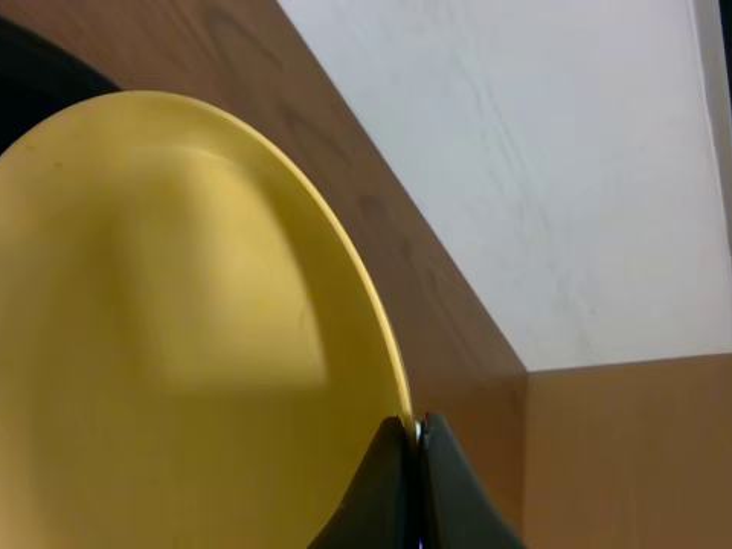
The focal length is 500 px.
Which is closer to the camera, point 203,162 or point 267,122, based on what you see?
point 203,162

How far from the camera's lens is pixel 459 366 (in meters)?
0.692

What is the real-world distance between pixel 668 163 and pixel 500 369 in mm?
419

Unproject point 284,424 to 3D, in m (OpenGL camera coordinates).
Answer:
(-0.020, -0.038, -0.128)

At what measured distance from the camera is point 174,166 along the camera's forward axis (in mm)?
141

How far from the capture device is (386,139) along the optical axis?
2.005 feet

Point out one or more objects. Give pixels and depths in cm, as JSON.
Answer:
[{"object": "yellow plate", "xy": [145, 351], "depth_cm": 14.8}]

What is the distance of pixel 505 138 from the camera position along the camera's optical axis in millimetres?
569

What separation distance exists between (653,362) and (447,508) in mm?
905

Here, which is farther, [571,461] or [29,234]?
[571,461]

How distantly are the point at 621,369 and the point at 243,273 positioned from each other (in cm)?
86.8

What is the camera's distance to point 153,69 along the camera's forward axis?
0.370 metres

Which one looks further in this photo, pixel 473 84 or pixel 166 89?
pixel 473 84

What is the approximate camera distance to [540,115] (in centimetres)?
53.6

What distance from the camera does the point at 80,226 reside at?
0.155 meters

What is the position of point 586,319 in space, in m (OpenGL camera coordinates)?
(0.361, -0.074, -0.786)

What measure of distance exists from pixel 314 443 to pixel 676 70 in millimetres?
531

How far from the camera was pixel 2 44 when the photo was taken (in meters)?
0.272
